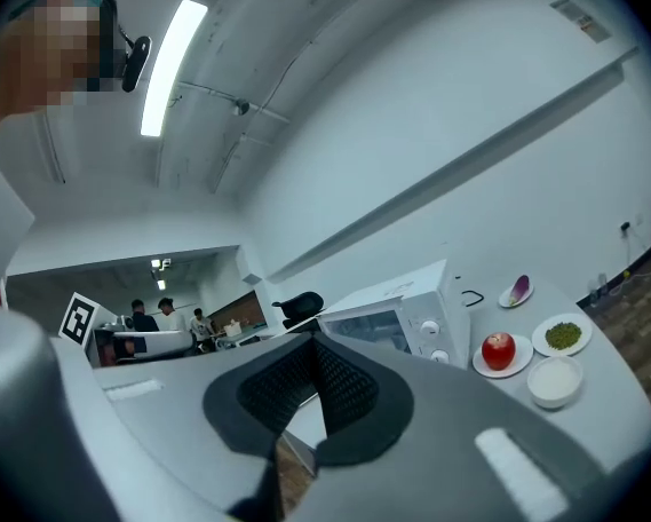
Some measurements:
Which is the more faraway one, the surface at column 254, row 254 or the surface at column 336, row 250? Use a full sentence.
Of the pair the surface at column 254, row 254 and the surface at column 336, row 250, the one farther out is the surface at column 254, row 254.
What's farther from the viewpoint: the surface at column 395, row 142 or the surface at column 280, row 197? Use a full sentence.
Measured from the camera, the farther of the surface at column 395, row 142 and the surface at column 280, row 197 is the surface at column 280, row 197.
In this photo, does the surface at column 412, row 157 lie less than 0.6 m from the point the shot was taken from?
No
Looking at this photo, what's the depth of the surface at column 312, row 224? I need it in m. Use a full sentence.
The photo places the surface at column 312, row 224 at a depth of 1.8 m.
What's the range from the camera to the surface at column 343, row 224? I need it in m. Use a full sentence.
From the viewpoint of this photo, the surface at column 343, row 224 is 1.6 m away.
